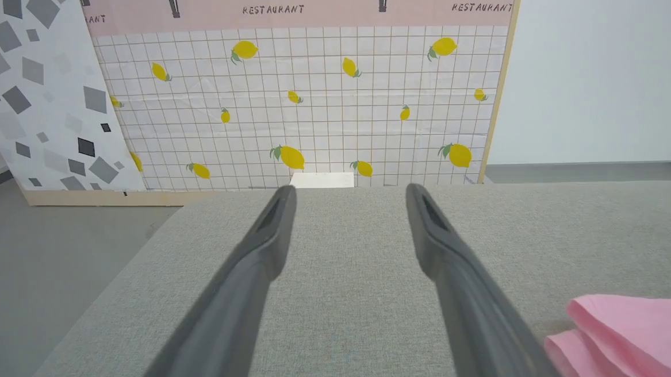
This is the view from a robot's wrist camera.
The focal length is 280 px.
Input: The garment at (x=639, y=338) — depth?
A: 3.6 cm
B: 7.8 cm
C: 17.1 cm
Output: C
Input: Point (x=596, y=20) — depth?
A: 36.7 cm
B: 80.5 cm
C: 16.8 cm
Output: B
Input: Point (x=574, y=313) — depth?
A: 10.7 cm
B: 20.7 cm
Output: B
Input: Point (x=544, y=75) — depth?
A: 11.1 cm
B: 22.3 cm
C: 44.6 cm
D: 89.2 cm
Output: D
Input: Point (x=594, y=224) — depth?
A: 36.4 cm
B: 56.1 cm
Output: A
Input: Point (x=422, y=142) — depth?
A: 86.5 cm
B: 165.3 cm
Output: A
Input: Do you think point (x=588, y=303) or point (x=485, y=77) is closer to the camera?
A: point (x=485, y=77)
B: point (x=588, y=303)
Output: B
